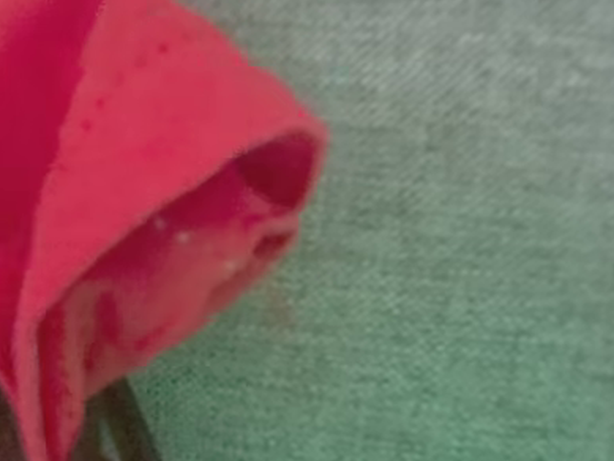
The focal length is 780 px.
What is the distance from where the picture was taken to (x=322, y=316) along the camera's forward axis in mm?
96

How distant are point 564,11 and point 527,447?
0.048 meters

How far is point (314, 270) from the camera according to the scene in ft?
0.315

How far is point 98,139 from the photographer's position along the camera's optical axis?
0.262ft

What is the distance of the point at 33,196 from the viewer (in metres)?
0.087

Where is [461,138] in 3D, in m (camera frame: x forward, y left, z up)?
(0.097, -0.016, 0.010)

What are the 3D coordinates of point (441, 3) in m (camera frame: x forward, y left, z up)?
(0.097, -0.014, 0.025)

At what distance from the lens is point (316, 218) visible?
0.315 ft

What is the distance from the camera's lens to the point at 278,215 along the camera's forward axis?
0.091 metres

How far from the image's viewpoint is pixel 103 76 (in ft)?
0.269

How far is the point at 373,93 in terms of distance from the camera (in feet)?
0.315

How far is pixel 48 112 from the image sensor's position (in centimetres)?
8.6

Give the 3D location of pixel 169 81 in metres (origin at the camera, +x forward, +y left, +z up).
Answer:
(0.082, 0.014, 0.016)

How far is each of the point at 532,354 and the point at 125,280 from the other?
0.153 feet
